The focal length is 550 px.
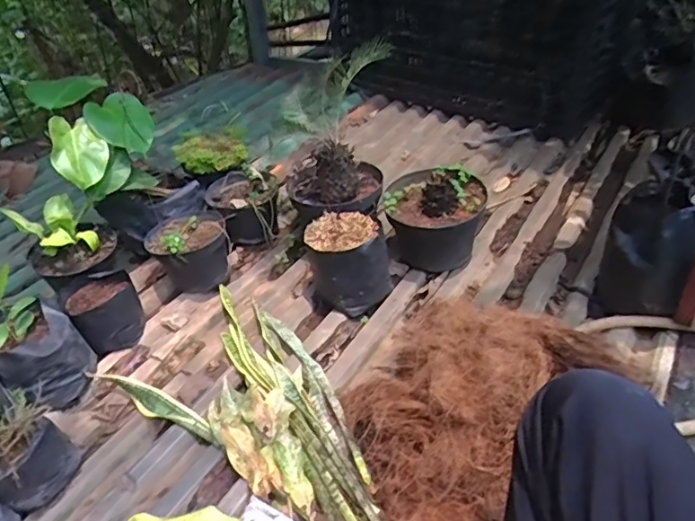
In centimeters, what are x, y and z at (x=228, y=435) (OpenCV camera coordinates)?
(-18.4, 27.1, 85.9)

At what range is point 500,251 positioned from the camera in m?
1.246

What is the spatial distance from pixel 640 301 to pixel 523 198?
465 mm

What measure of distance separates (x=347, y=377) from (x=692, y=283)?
59.6 centimetres

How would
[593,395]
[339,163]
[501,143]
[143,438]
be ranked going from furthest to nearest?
[501,143] → [339,163] → [143,438] → [593,395]

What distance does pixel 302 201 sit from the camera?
3.924ft

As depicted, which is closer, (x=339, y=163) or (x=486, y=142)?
(x=339, y=163)

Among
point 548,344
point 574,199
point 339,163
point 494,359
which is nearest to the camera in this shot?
point 494,359

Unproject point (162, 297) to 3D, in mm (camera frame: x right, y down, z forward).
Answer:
(-411, 83, 1227)

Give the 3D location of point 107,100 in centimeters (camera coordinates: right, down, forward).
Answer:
(-52.2, -34.8, 120.4)

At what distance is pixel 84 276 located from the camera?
3.654 ft

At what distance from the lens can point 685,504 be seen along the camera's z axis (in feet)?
1.341

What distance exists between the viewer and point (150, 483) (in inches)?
34.68

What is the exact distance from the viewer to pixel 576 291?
1098 mm

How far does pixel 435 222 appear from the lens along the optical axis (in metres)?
1.131

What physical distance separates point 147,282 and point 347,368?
1.747 ft

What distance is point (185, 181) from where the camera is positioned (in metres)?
1.252

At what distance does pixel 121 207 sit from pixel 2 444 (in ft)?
1.909

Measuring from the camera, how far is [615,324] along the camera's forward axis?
0.988 metres

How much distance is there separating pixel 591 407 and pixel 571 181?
1.127 m

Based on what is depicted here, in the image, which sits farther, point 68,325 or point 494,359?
point 68,325

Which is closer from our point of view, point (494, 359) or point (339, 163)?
point (494, 359)

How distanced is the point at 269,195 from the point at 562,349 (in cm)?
73.0
